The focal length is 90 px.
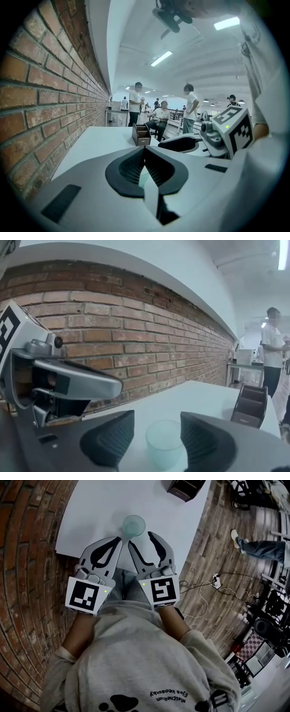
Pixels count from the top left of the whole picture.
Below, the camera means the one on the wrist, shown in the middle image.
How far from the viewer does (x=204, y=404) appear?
336 millimetres

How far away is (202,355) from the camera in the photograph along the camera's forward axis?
0.84 m

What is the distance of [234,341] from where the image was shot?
1.99 m

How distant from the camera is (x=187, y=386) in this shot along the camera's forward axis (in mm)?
585

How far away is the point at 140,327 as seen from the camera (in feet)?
1.59

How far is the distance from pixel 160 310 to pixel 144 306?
0.394 feet

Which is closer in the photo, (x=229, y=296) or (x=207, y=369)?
(x=207, y=369)

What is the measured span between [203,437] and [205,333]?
1.08 meters

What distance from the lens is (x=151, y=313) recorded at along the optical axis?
520mm

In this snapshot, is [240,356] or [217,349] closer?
[217,349]

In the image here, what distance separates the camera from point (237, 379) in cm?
192.3

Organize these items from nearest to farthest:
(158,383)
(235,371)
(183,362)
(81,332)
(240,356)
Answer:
(81,332) < (158,383) < (183,362) < (240,356) < (235,371)

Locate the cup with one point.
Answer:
(165, 444)

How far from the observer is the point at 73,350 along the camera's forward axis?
328 millimetres

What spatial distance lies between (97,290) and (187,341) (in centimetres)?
66.8

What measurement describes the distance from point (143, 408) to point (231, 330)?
1948mm

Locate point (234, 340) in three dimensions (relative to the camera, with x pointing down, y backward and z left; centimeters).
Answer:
(-54.0, -198.3, -254.8)

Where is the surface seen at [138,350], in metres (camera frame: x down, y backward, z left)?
(-0.025, -0.474, 0.035)
